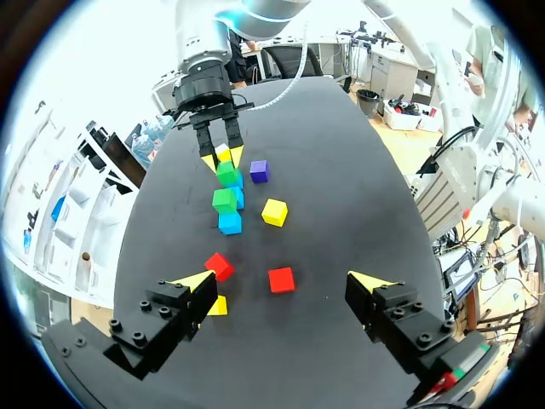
What's the straight distance from the spot at pixel (220,349) over to the red cube @ (282,280) (cm)? Format: JSON
=> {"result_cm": 15.6}
What's the straight distance from the spot at pixel (195,221) over to the desk @ (341,196) (cm)? Format: JSON
=> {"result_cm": 28.3}
What's the straight distance from the spot at pixel (160,293) over to the spot at pixel (244,76) (cm)? Format: JSON
=> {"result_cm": 181.0}
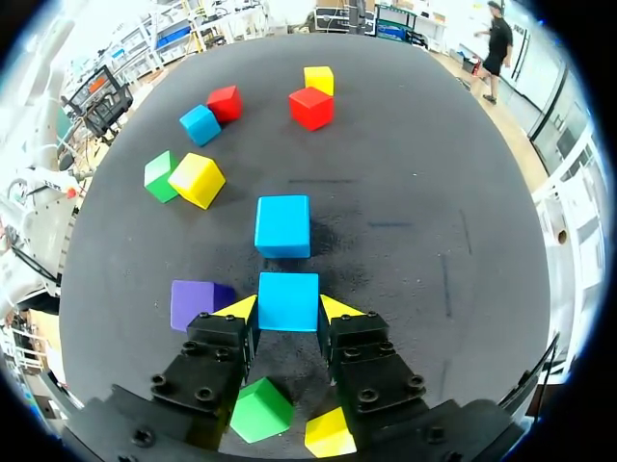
What's the straight distance from the spot at pixel (158,372) over to the blue cube @ (287,297) (cm)? Format: JSON
=> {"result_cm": 13.6}
What's the straight distance from the spot at pixel (326,173) over to the spot at pixel (130,253) (cm)? Format: JSON
=> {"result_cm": 19.4}
What's the straight distance from the spot at pixel (369,259) over to the spot at pixel (391,100) (cm)? Format: JSON
=> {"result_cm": 20.1}
